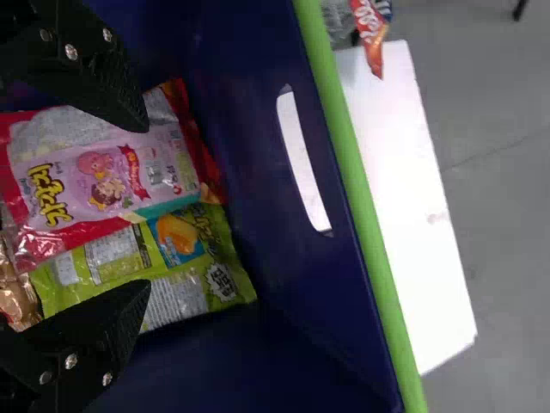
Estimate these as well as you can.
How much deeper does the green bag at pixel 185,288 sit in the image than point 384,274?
Estimated 19.9 centimetres.
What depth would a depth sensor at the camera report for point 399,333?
It's roughly 22.3 centimetres from the lens.
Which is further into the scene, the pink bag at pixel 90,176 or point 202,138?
Point 202,138 is further.
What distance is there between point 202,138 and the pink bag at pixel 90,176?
Somewhere around 14.8 centimetres.
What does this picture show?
A black two-fingered gripper is over a dark blue bin with a green rim that holds colourful snack bags, with a white board on the grey floor outside.
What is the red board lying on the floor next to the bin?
The board on the floor is white, not red.
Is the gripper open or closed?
The gripper is open.
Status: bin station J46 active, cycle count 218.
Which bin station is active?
The active bin station is J46.
